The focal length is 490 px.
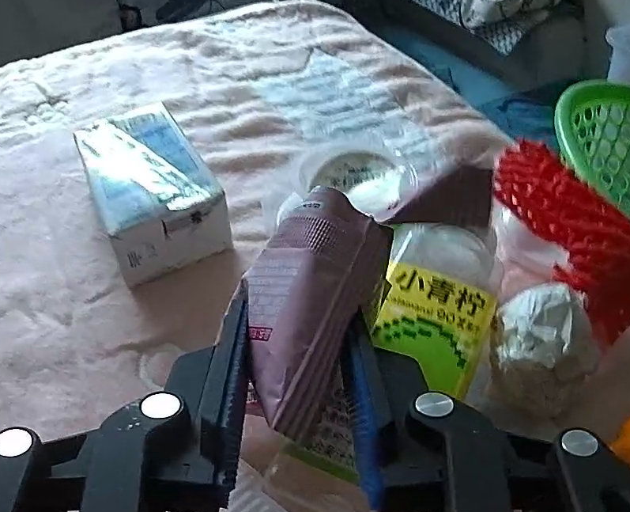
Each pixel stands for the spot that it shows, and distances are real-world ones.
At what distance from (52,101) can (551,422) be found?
449 mm

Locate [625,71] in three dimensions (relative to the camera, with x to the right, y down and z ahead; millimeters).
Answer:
(515, -280, 636)

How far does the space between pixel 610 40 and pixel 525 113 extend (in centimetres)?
28.7

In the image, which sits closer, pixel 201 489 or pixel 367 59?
pixel 201 489

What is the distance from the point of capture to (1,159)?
325mm

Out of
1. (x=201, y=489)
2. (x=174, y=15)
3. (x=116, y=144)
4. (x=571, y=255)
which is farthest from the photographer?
(x=174, y=15)

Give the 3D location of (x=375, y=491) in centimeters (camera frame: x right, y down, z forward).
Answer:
(1.0, 4.0, 7.5)

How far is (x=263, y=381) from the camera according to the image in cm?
10.4

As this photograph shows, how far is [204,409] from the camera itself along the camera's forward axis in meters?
0.085

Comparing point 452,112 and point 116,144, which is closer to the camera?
point 116,144

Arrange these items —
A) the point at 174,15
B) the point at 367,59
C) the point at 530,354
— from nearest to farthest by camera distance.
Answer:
the point at 530,354 → the point at 367,59 → the point at 174,15

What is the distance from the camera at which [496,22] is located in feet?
3.009

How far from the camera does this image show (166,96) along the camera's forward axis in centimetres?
37.8

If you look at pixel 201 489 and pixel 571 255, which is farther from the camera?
pixel 571 255

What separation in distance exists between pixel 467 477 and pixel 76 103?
0.422 m

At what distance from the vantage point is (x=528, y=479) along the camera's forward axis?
0.071 meters

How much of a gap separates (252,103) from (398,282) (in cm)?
23.1

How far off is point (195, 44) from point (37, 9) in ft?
2.262

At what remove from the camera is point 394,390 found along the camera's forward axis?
9.4 centimetres

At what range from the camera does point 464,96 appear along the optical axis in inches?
37.44

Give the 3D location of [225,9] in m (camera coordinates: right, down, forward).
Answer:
(-0.207, -0.570, 1.020)

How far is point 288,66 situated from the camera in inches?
16.54

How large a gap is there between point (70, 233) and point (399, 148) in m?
0.230
